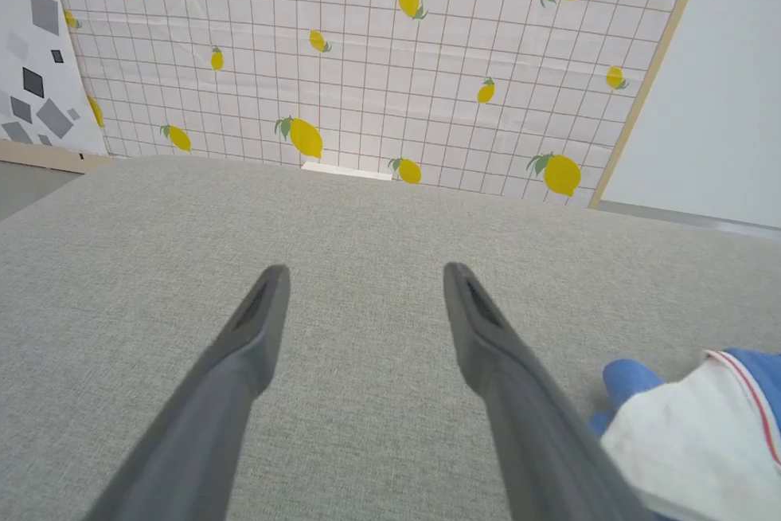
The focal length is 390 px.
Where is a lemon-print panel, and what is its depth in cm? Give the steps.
Pixel: (352, 80)
Edges: (87, 91), (646, 91)
Apparent span = 646 - 87 = 559 px
True span ≈ 125.8 cm
Depth = focal length · true span / apparent span = 390 · 125.8 / 559 = 87.8 cm
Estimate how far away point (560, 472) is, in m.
0.055
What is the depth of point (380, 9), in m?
0.741
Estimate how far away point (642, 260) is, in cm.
30.7
